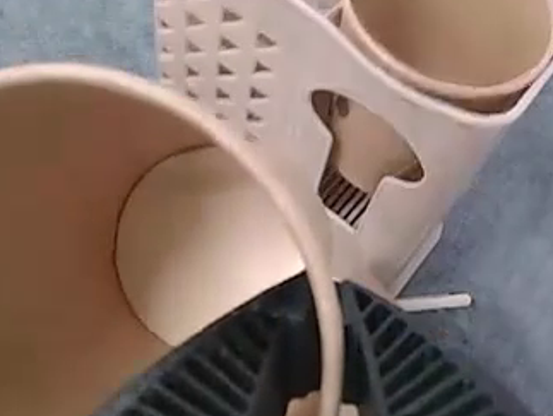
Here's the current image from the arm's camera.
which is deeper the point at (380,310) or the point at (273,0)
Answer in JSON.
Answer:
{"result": "point at (273,0)"}
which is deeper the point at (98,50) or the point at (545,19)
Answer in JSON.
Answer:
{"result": "point at (98,50)"}
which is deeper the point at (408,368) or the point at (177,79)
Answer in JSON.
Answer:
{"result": "point at (177,79)"}
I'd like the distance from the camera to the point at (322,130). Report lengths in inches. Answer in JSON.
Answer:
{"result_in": 11.6}
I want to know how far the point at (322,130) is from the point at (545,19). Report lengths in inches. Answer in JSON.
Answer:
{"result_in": 3.6}
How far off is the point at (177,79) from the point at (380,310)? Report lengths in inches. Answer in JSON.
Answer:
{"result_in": 8.6}
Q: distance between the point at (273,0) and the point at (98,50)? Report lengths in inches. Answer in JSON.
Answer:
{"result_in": 7.3}
